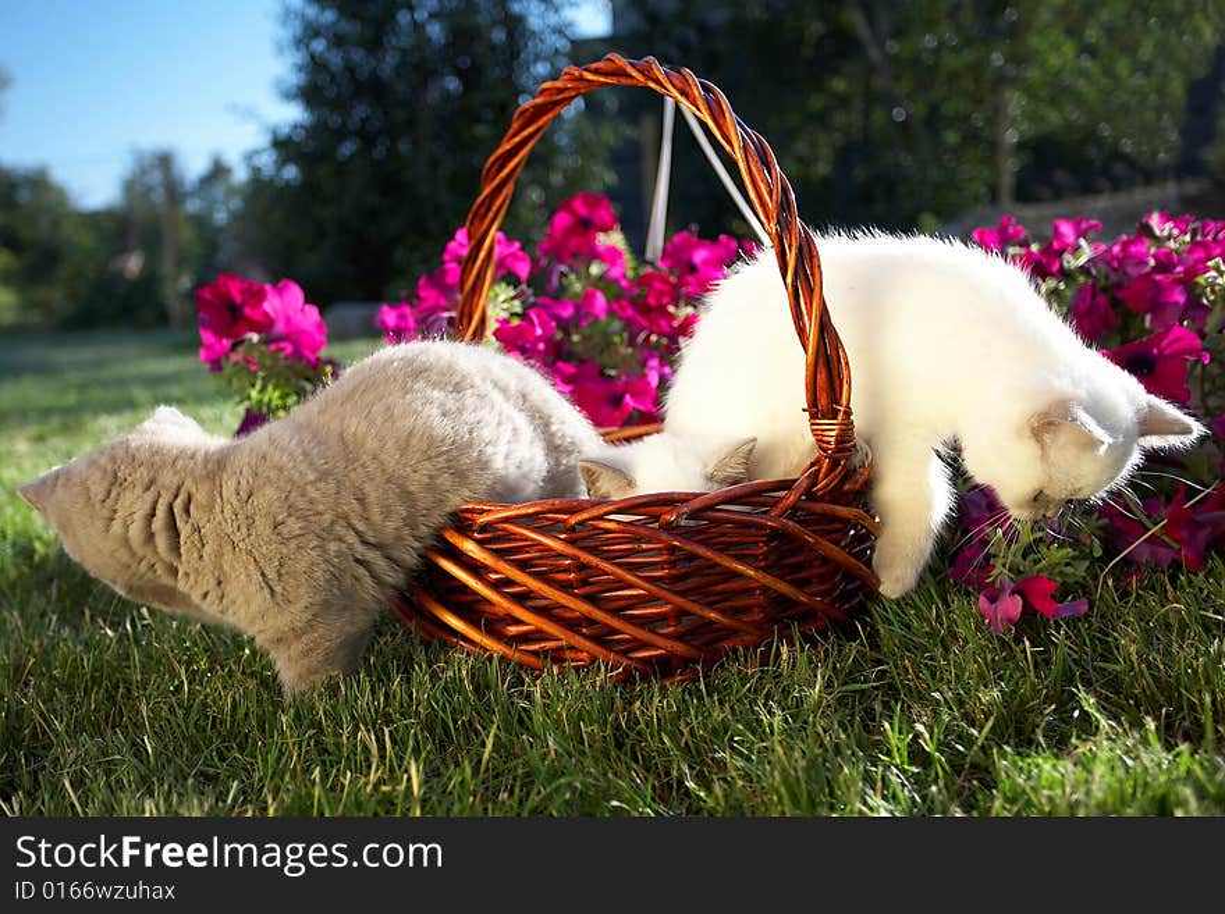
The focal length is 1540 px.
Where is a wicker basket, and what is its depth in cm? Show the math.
Location: (663, 539)
Opposite edges: (638, 672), (700, 79)
Size in the image = sqrt((700 - 638)^2 + (672 - 79)^2) = 596 px
Real size: about 30.3 cm
Distance = focal length * real size / size in the image = 1540 * 30.3 / 596 = 78.3 cm
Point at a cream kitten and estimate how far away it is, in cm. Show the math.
Location: (316, 495)
Opposite edges: (74, 558), (583, 420)
Size in the image = sqrt((583 - 74)^2 + (558 - 420)^2) = 527 px
Real size: about 27.3 cm
Distance = focal length * real size / size in the image = 1540 * 27.3 / 527 = 79.8 cm
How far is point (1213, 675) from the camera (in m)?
0.74
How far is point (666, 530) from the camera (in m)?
0.76
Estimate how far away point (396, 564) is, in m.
0.81
